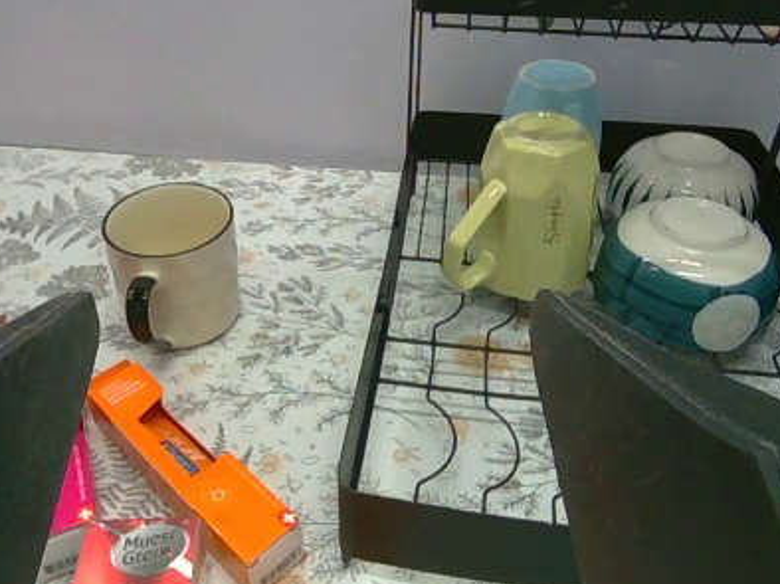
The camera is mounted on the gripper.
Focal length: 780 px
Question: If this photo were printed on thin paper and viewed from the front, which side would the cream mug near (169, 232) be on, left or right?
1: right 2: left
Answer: 2: left

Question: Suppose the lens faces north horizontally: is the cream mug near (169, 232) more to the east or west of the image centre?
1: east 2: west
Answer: 2: west

